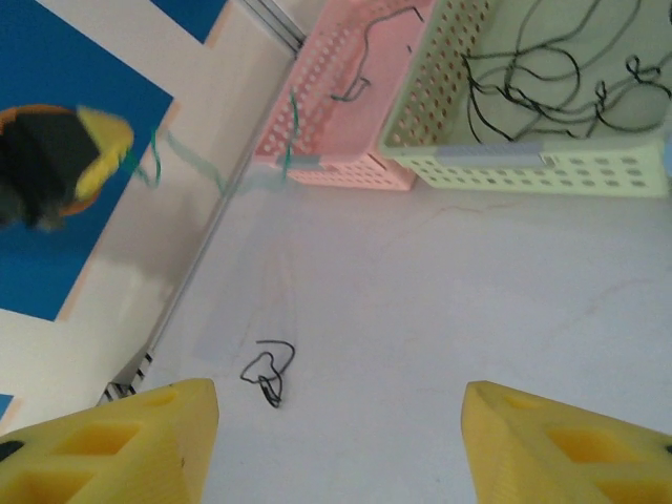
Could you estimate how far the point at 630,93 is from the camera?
12.34 inches

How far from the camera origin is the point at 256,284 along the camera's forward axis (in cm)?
54.7

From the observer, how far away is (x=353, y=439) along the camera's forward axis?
0.359 metres

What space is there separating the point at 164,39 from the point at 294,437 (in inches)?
25.28

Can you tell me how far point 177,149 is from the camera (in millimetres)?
720

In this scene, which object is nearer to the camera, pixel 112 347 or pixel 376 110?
pixel 376 110

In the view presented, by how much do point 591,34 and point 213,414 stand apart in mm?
430

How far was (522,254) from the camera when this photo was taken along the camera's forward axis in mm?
324

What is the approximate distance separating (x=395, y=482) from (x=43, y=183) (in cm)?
33.6

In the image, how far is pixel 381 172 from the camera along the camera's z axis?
15.71 inches

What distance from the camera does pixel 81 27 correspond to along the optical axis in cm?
59.9

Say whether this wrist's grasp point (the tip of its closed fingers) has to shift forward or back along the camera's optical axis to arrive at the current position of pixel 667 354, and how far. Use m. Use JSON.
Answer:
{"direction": "forward", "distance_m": 0.148}

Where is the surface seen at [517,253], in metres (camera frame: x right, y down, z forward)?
(0.146, 0.001, 0.328)

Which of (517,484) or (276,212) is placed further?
(276,212)

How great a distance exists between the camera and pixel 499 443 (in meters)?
0.075

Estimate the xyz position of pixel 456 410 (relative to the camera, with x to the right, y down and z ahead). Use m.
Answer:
(0.092, 0.119, 0.310)

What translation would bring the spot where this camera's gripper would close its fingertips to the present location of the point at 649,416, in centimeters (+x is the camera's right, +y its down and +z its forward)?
(18.1, 6.1, 14.2)

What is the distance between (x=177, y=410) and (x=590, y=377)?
27.4 centimetres

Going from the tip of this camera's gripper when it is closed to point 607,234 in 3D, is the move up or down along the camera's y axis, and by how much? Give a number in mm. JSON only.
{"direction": "up", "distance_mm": 46}

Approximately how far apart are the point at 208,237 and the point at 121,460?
2.237 ft

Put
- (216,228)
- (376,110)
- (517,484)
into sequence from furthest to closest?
(216,228)
(376,110)
(517,484)

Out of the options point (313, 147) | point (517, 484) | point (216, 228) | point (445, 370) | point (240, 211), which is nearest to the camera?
point (517, 484)

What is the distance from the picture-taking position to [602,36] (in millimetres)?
349

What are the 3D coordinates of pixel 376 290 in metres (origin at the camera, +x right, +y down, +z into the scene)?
(0.042, 0.038, 0.408)

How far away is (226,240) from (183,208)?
0.510ft

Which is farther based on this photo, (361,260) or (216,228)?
(216,228)

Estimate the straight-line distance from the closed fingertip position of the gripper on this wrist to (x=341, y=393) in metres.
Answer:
0.308
